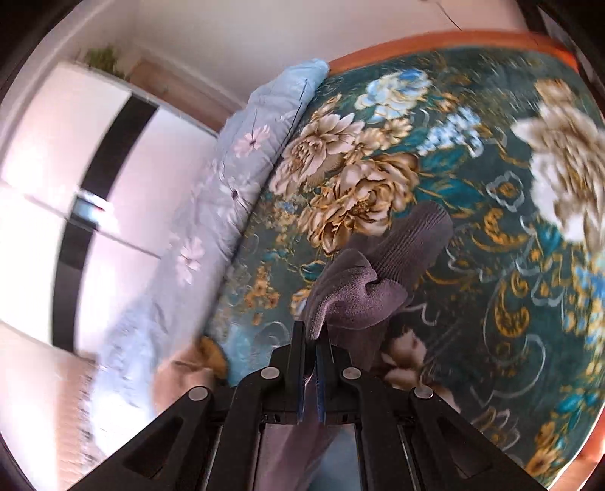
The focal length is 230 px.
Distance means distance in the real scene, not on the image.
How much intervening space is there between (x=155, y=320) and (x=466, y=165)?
40.82 inches

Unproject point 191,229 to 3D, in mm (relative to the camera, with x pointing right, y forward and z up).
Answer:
(-404, 738, 127)

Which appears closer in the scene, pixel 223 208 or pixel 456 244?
pixel 456 244

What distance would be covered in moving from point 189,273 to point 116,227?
3.739 feet

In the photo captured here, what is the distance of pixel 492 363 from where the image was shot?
16.5cm

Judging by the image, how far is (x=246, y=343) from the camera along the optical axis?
0.451 metres

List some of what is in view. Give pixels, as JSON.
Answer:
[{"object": "ribbed leg cuff", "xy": [408, 242]}]

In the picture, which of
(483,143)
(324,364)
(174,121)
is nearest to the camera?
(324,364)

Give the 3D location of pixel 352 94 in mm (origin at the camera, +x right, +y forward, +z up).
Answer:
(116, 468, 437)

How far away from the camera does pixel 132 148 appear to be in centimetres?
111.2

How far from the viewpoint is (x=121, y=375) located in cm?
64.7

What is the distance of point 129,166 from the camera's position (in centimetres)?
113.7

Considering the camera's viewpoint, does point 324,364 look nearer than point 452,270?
Yes

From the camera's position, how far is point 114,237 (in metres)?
1.197

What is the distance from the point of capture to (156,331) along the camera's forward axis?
735 millimetres

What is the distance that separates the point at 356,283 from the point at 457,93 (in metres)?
0.421

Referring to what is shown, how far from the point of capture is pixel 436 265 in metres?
0.243

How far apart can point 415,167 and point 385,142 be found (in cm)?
9.3
